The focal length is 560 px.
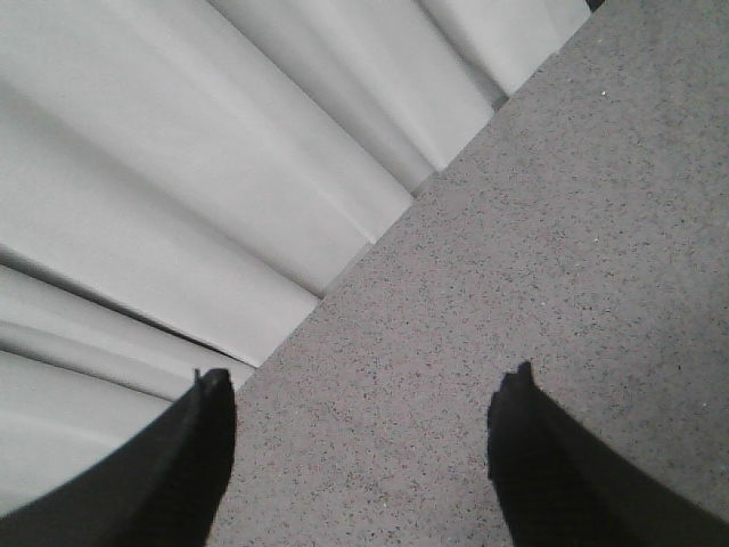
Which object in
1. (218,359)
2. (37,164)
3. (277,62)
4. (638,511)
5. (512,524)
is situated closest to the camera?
(638,511)

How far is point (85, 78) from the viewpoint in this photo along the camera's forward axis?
1.424 ft

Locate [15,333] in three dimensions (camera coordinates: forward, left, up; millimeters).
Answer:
(479, 296, -69)

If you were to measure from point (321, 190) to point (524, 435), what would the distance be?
0.463 metres

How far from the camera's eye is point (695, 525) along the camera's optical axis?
6.6cm

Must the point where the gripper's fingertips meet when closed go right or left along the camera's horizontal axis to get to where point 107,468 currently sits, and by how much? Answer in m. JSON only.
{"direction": "left", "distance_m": 0.034}

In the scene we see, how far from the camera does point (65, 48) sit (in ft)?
1.364

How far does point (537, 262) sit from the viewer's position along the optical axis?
51.1 cm

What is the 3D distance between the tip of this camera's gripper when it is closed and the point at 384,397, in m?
0.423

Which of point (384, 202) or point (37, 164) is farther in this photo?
point (384, 202)

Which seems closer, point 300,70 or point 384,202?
point 300,70

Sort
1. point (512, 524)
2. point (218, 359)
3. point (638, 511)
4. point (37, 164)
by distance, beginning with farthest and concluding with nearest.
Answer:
point (218, 359) > point (37, 164) > point (512, 524) > point (638, 511)

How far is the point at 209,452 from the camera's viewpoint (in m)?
0.094

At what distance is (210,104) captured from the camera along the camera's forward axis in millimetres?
472

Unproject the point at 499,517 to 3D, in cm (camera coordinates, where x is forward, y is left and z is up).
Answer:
(42.1, -10.0, -19.8)

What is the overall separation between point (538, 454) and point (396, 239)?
52.9cm

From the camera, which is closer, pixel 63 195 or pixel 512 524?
pixel 512 524

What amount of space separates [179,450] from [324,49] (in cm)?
46.4

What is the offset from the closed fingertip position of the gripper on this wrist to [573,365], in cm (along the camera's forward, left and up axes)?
(33.1, -16.5, -5.7)

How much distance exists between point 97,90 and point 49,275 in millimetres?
154

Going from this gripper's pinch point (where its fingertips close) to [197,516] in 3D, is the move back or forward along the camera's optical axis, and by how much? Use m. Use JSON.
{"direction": "back", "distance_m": 0.026}

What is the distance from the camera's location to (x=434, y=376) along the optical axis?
0.508m

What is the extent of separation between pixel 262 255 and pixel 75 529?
0.536 meters

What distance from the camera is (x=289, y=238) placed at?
0.596 meters

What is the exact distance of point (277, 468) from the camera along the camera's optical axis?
21.71 inches

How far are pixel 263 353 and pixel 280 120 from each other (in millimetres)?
269

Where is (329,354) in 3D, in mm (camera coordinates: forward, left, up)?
(587, 37, -109)
